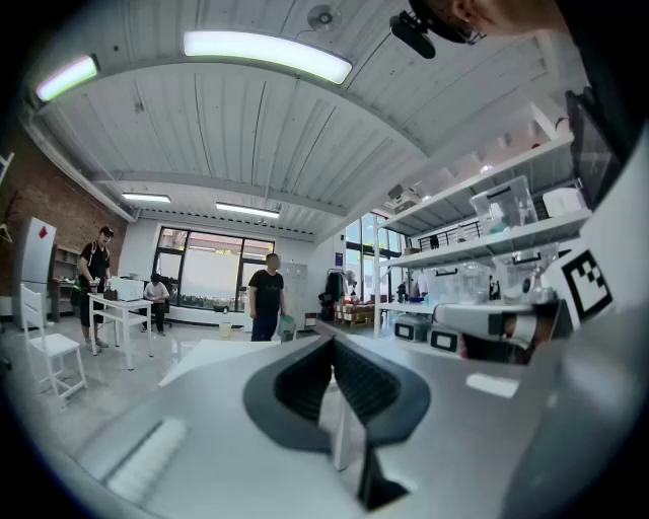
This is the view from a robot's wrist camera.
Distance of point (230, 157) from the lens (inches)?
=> 67.2
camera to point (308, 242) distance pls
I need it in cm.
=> 476.6
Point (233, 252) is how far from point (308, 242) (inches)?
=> 88.8
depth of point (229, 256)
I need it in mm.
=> 3865
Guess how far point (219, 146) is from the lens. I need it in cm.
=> 147.8
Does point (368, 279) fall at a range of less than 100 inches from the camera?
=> No
